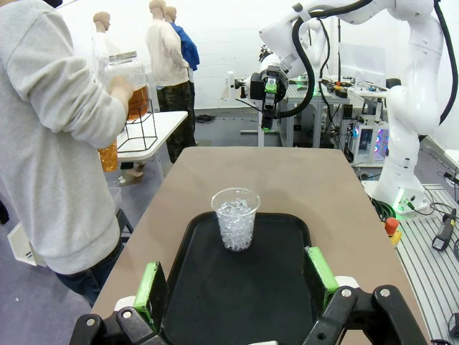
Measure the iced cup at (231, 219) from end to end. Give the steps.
Actual size: about 12.1 cm
Opposite edges: (225, 246), (239, 188)
Size in the image = sqrt((239 - 225)^2 + (246 - 188)^2) = 60 px
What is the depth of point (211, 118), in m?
4.035
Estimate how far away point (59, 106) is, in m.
0.368
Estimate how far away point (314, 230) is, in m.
0.563
